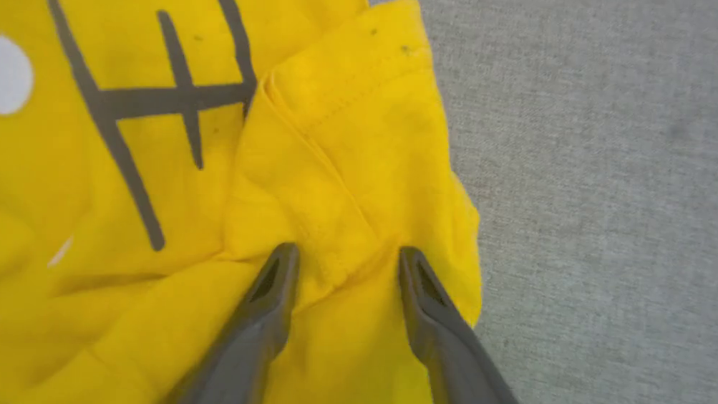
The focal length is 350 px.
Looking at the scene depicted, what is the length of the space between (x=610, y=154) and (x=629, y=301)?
48 millimetres

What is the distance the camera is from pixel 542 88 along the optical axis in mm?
127

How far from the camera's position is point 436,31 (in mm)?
132

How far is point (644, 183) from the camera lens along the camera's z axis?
0.120 meters

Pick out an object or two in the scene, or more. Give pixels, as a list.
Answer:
- yellow T-shirt [320, 143]

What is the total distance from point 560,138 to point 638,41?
48mm

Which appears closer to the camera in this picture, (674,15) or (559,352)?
(559,352)

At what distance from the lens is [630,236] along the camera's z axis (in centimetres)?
11.7

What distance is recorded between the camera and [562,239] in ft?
0.384

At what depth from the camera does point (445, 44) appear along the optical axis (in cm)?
13.1

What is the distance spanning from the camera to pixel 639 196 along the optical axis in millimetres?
119

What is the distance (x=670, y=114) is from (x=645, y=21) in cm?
3.6

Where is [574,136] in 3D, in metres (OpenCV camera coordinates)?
(0.072, -0.022, 0.123)

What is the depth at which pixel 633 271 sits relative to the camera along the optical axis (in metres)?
0.115

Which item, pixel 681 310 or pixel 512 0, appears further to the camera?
pixel 512 0

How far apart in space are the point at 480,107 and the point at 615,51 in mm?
52

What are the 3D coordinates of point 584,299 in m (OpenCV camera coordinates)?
(0.071, 0.031, 0.114)
